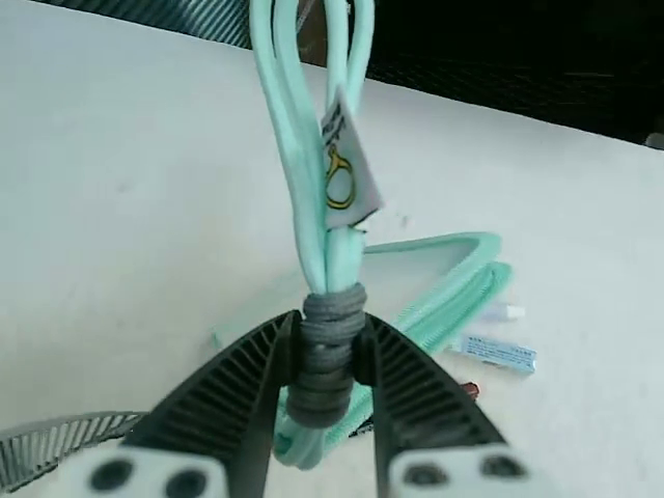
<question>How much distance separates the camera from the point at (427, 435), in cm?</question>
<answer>8.5 cm</answer>
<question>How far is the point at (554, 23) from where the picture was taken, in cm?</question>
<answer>52.5 cm</answer>
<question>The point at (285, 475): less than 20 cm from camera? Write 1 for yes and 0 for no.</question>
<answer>0</answer>
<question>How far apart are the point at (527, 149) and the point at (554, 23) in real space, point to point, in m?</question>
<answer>0.193 m</answer>
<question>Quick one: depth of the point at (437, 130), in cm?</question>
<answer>45.3 cm</answer>
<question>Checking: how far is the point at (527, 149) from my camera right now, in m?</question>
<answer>0.439 m</answer>
